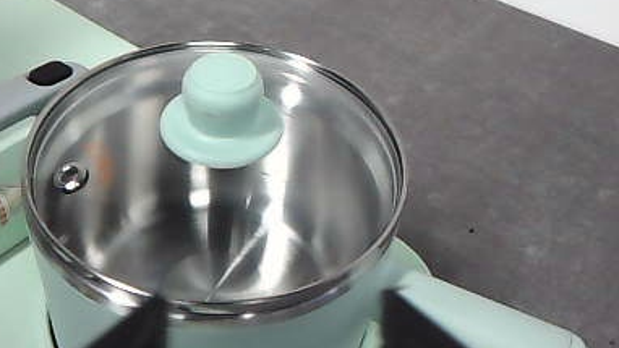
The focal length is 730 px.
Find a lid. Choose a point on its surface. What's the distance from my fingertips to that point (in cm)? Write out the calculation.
Where the fingertips would meet: at (278, 316), depth ≈ 12.3 cm
Lid: at (153, 207), depth ≈ 33.5 cm
Ahead = object depth − fingertip depth = 33.5 − 12.3 = 21.2 cm
Right of the fingertips ≈ -5.6 cm
Down from the fingertips ≈ 0.1 cm
Distance = √(ahead² + right² + down²) = √(21.2² + (-5.6)² + 0.1²) = 21.9 cm
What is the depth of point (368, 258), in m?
0.27
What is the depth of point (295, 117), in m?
0.34
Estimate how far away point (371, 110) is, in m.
0.33
